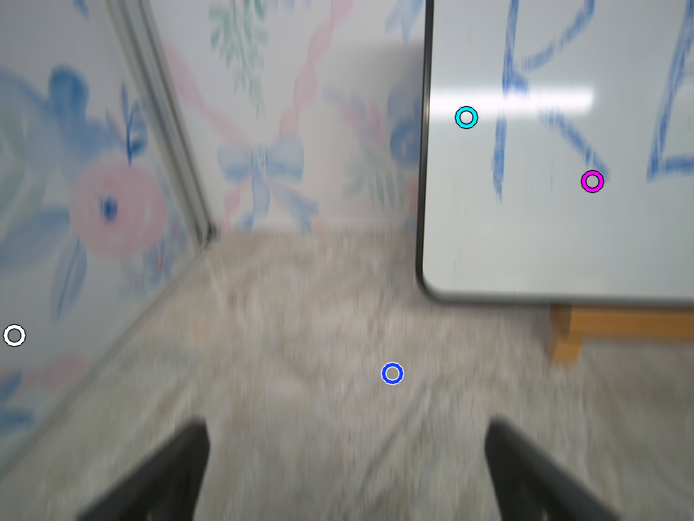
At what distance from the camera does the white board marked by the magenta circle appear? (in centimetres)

21.8 cm.

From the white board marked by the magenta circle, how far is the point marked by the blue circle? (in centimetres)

Roughly 20.8 cm.

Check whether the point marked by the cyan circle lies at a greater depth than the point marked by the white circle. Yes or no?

No

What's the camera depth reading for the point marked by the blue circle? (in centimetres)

Approximately 24.9 cm.

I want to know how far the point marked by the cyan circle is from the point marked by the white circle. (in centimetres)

Roughly 42.6 cm in a straight line.

